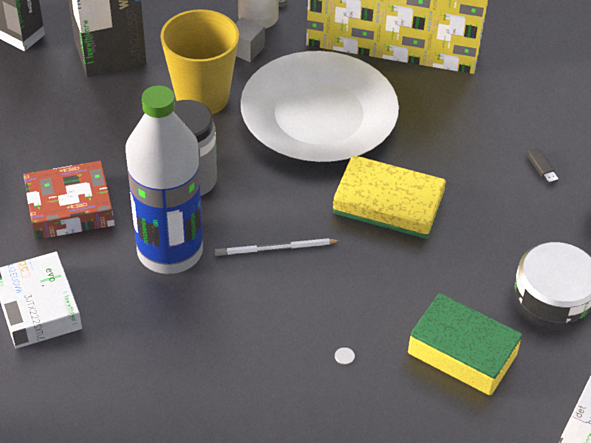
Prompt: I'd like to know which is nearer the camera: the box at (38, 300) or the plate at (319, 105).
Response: box

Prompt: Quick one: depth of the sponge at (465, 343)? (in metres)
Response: 1.23

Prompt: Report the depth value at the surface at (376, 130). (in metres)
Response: 1.45

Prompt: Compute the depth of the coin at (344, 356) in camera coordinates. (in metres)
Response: 1.26

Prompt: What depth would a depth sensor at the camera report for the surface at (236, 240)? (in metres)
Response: 1.35

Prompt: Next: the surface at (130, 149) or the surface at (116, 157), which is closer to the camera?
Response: surface at (130, 149)

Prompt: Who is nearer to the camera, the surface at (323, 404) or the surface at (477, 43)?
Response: surface at (323, 404)

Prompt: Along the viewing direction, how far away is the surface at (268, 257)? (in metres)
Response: 1.34

